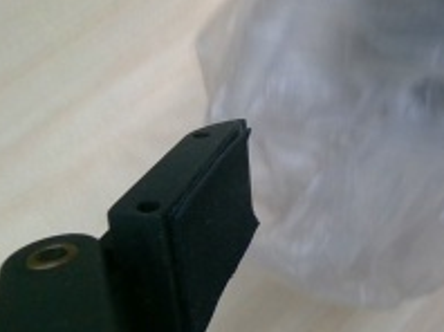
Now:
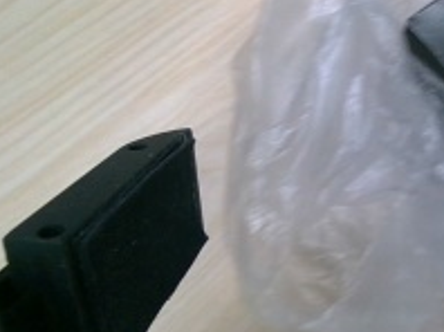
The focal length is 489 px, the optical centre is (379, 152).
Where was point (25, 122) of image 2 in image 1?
[4, 94]
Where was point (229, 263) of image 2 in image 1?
hidden
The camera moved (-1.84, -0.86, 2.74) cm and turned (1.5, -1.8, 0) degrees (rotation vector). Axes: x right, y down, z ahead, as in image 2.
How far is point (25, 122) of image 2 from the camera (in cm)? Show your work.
Match in image 1: (4, 94)
Lens distortion: too large to triangulate
Depth by eye ≈ 20.4 cm
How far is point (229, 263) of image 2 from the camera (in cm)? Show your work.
Match in image 1: hidden, so can't triangulate
Depth by eye ≈ 19.2 cm
